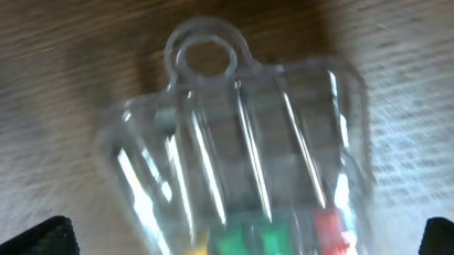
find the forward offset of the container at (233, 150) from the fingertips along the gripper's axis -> Approximately 3.0 cm.
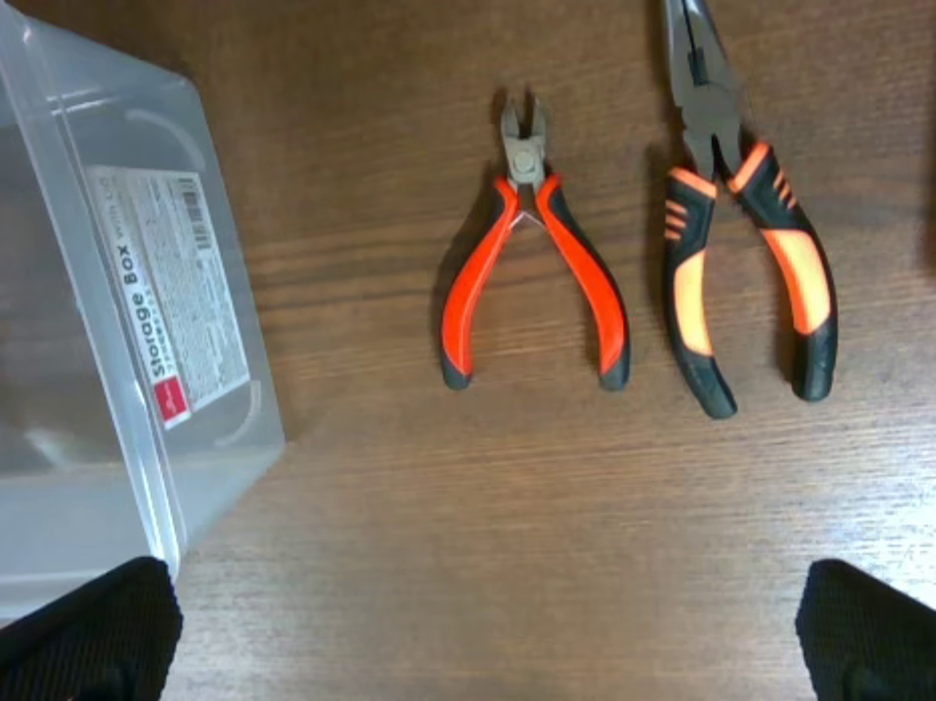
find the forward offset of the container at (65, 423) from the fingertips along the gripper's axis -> Approximately 19.7 cm.
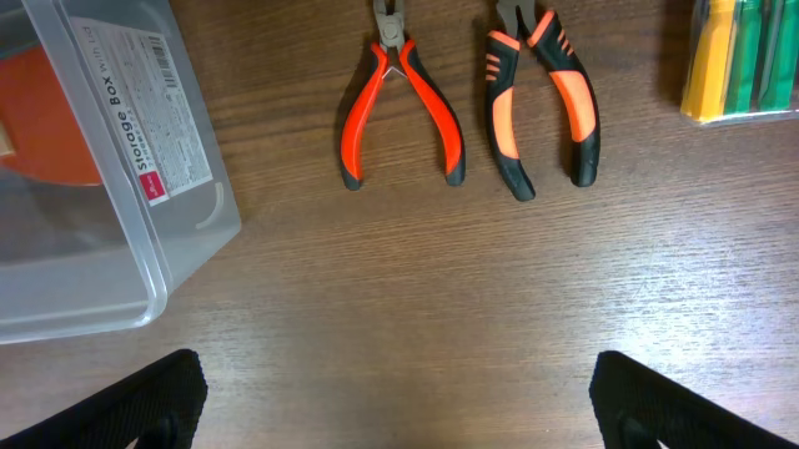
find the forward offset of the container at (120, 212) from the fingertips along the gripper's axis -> Approximately 8.4 cm.
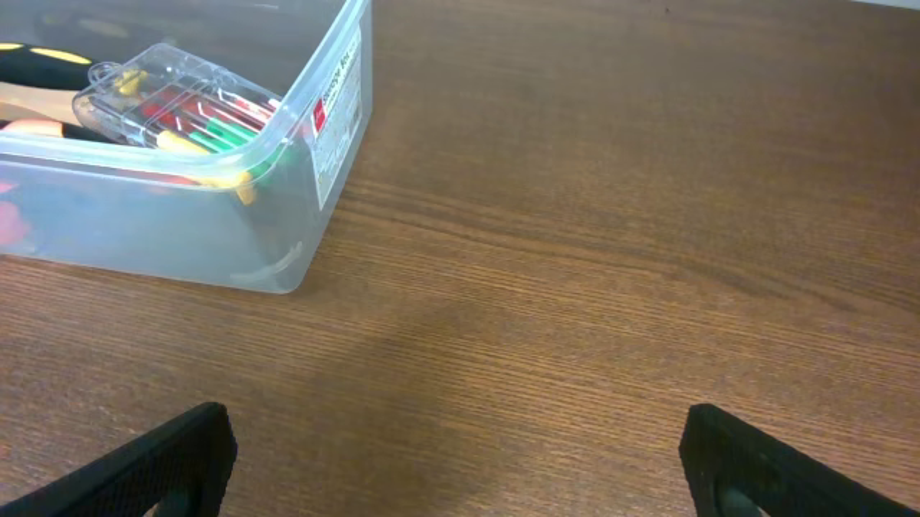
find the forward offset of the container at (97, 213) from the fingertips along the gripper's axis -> Approximately 11.2 cm.
